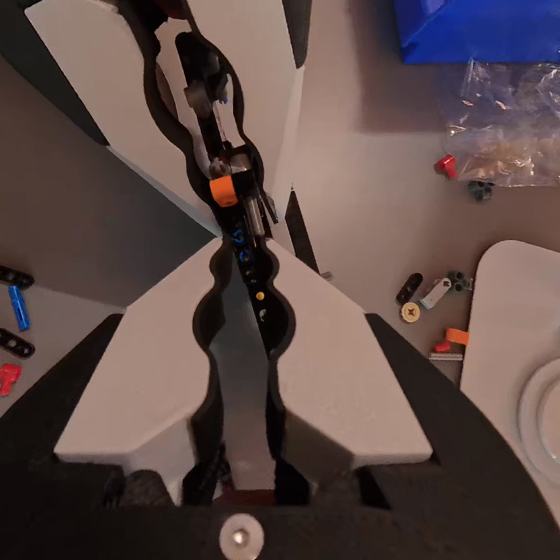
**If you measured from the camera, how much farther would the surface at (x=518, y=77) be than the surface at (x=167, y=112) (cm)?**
The difference in camera distance, the surface at (x=518, y=77) minus the surface at (x=167, y=112), is 16.7 centimetres.

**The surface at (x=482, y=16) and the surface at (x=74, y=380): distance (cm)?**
Going straight from the surface at (x=482, y=16) to the surface at (x=74, y=380) covers 27.8 centimetres.

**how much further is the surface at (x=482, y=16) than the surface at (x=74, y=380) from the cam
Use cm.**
How much farther the surface at (x=482, y=16) is than the surface at (x=74, y=380) from the camera: 15.4 centimetres.

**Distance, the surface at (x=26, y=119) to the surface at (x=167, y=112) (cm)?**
In the real scene, the surface at (x=26, y=119) and the surface at (x=167, y=112) are separated by 13.6 centimetres, point to point.

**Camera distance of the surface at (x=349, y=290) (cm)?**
The surface at (x=349, y=290) sits 25.0 centimetres from the camera.

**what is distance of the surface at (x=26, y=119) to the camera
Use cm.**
From the viewpoint of this photo, the surface at (x=26, y=119) is 20.4 centimetres away.

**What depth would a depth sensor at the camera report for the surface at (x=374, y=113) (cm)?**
Relative to the camera, the surface at (x=374, y=113) sits at a depth of 26.6 centimetres.

